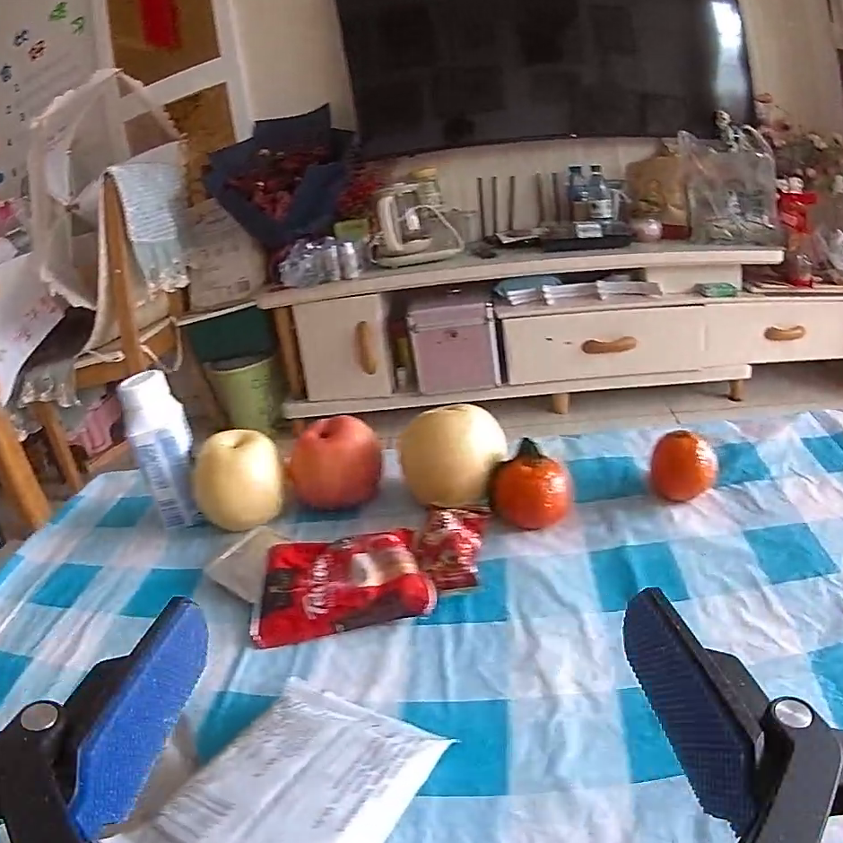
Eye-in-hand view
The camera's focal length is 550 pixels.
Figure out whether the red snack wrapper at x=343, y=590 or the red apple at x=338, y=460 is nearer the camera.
red snack wrapper

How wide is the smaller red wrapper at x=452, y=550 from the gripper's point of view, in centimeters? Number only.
4.1

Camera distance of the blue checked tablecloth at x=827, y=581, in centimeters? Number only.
26.7

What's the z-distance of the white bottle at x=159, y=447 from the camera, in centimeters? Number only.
41.2

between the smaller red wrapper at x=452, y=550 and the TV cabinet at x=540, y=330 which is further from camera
TV cabinet

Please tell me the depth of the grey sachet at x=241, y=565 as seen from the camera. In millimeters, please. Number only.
377

